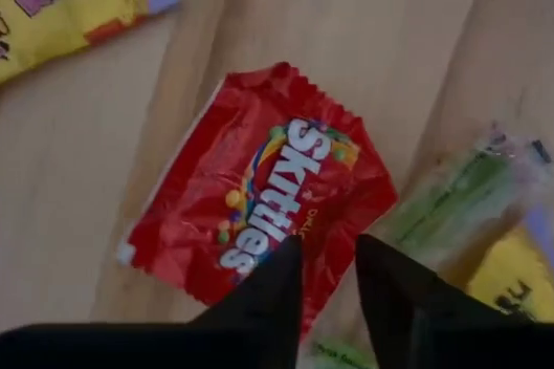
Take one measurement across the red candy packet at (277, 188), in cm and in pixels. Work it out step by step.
Actual size ≈ 7.1 cm
Opposite edges: (202, 301), (334, 103)
Size in pixels = √((334 − 202)² + (301 − 103)²) = 238 px
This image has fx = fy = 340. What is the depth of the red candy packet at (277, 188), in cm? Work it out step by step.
Distance from the camera = focal length × actual size ÷ size in pixels = 340 × 7.1 ÷ 238 = 10.1 cm
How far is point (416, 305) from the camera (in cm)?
6.3
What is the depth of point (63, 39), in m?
0.100
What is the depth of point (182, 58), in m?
0.111
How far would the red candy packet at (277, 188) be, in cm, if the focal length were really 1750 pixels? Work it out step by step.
Distance from the camera = focal length × actual size ÷ size in pixels = 1750 × 7.1 ÷ 238 = 52.2 cm
